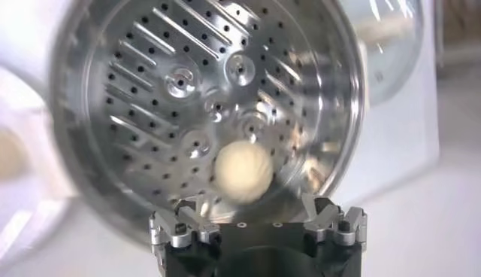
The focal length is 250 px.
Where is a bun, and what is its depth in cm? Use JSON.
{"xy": [242, 172], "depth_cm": 28.1}
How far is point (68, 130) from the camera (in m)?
0.203
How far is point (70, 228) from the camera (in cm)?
40.4
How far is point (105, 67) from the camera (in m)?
0.251
